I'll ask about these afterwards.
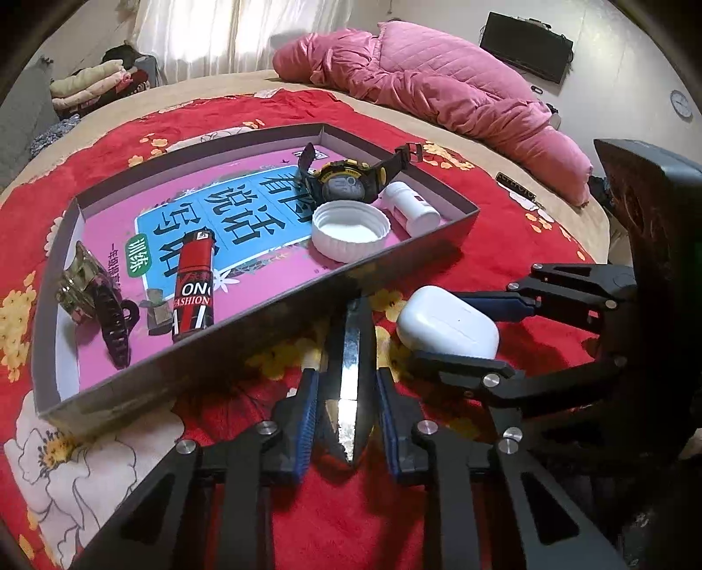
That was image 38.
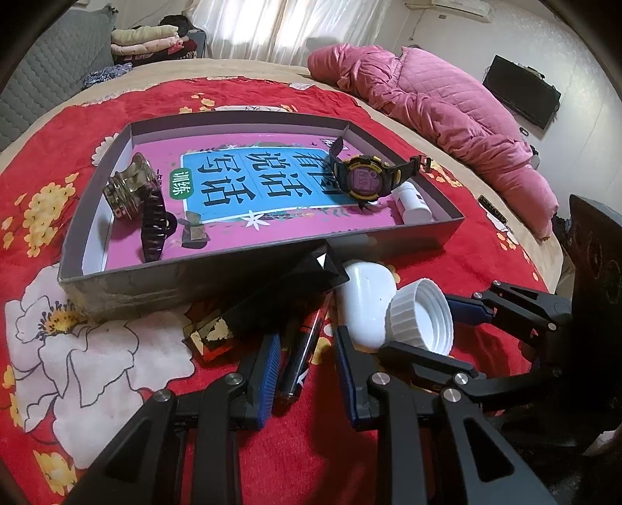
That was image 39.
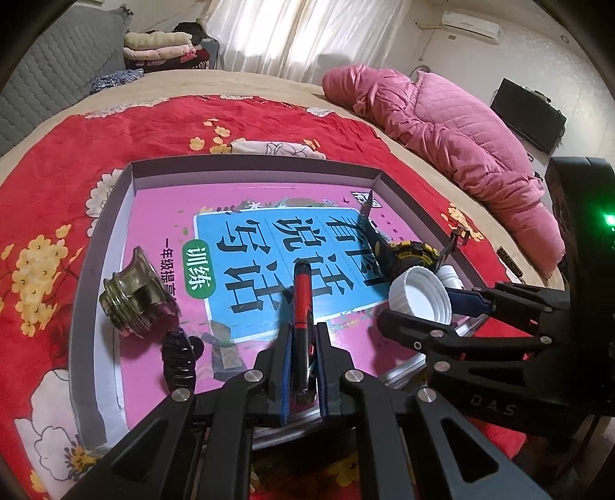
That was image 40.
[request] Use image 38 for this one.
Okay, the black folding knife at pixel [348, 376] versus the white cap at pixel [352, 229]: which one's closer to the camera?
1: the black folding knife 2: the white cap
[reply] 1
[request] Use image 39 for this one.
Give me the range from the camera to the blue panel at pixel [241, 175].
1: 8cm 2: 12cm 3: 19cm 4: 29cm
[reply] 3
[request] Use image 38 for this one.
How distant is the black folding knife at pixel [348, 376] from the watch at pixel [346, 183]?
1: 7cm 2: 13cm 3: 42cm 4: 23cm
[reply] 2
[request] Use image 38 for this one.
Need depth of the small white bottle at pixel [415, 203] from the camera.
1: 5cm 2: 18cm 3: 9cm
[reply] 2
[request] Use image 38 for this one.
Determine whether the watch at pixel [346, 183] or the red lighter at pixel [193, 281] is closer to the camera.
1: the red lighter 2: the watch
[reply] 1
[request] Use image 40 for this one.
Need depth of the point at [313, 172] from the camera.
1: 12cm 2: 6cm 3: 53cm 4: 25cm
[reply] 4
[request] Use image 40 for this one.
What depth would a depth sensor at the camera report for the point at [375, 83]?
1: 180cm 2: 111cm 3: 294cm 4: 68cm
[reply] 4
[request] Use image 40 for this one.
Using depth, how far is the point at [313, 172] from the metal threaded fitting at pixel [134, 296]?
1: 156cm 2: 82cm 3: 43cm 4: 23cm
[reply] 4
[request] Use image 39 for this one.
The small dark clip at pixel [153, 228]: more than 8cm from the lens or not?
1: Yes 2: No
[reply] 1
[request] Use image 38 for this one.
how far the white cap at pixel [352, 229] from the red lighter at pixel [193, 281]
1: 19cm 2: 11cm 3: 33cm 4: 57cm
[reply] 2
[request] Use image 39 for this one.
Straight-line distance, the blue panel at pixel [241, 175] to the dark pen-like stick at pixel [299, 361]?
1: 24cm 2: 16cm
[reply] 2
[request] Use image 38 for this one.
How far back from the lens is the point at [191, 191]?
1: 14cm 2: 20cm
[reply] 2
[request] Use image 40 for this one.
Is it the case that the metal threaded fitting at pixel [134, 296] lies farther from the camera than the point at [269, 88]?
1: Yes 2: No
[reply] 2
